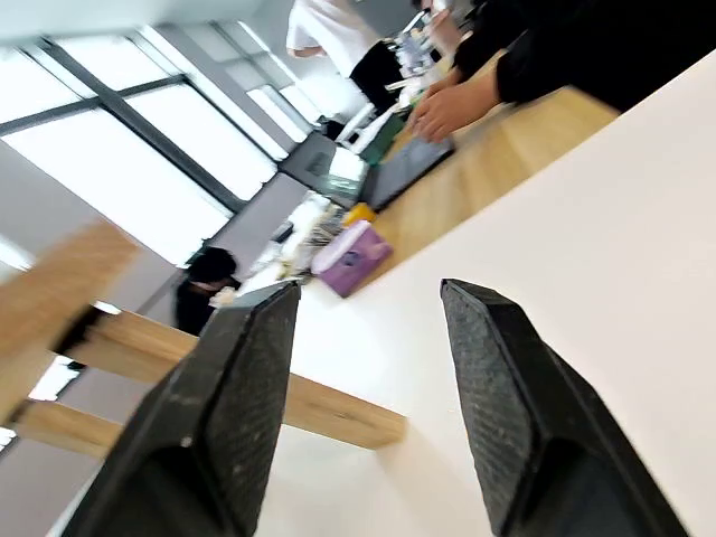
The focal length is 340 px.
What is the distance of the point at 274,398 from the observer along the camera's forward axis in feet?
0.258

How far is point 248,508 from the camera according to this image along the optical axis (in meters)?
0.067

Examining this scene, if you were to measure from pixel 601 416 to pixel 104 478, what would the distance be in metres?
0.078

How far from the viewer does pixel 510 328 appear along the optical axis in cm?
6.7

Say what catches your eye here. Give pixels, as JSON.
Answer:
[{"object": "stool", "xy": [337, 407]}]

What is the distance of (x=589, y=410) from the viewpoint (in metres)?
0.058

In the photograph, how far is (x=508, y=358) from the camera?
6.2 centimetres

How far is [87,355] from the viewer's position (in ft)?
0.506

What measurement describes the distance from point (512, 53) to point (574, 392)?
678 millimetres

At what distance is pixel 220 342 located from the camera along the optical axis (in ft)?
0.210

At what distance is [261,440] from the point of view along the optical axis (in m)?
0.071

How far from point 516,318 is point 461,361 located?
23 millimetres

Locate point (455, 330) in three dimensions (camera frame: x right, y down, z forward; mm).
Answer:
(24, 15, 93)

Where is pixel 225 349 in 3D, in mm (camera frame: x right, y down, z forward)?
(-26, 13, 62)
